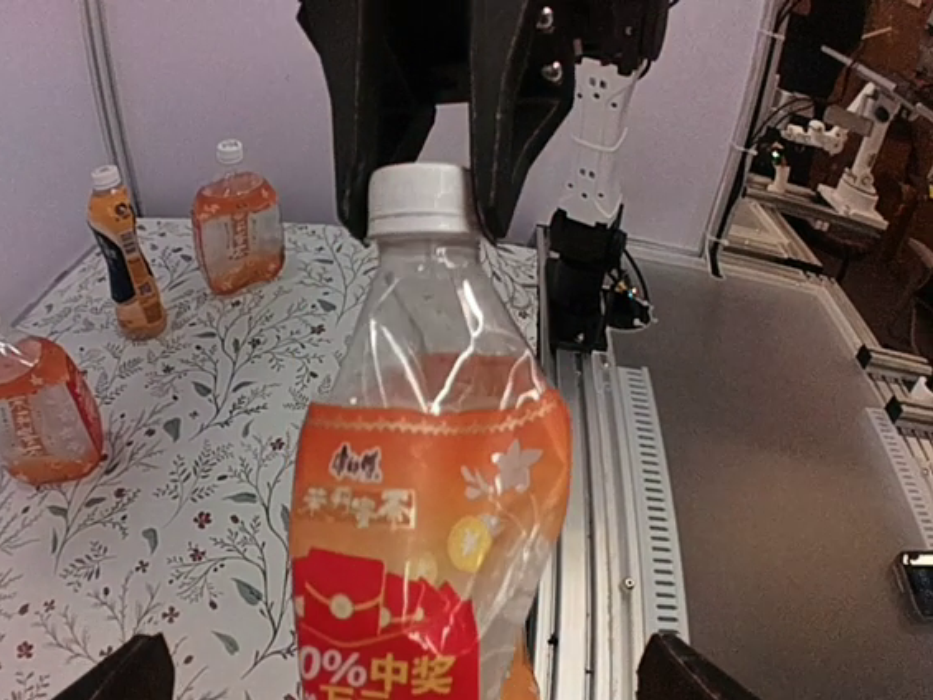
Sweeping the cap at (416, 197) away from the bottle at (28, 403) means moving it which way in the image, right or left? right
To crop this photo so the bottle at (28, 403) is cut out but the cap at (416, 197) stays in, which side should be trimmed: right or left? left
With fake shallow focus locked on the nearest part of the scene, which of the cap at (416, 197) or the bottle at (28, 403) would look softer? the bottle
Discarding the one that sits lower in the picture, which of the bottle at (28, 403) or the cap at (416, 197) is kept? the cap
